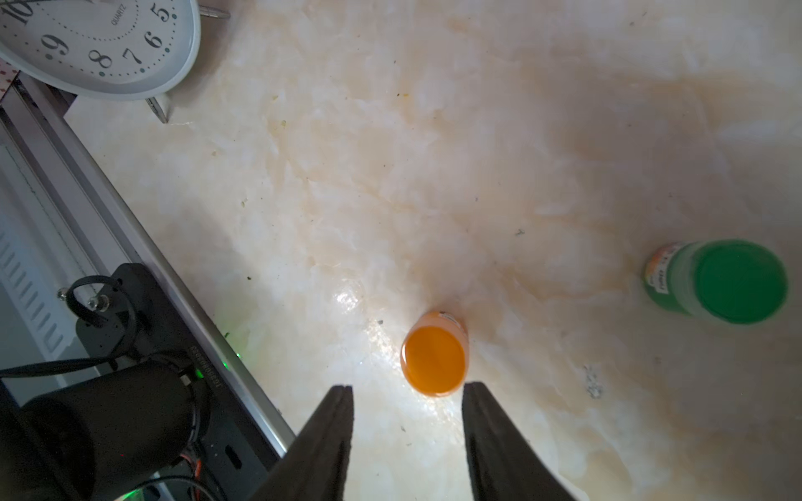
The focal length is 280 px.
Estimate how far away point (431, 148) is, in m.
0.174
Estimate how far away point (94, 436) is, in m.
0.135
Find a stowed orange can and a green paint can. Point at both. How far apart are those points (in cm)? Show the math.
Stowed orange can: at (435, 343), depth ≈ 13.3 cm
Green paint can: at (719, 279), depth ≈ 11.1 cm
Offset across the image ≈ 11.5 cm
Depth offset = 13.3 - 11.1 = 2.2 cm
Distance = √(offset across the image² + depth offset²) = √(11.5² + 2.2²) = 11.7 cm
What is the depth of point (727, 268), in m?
0.111
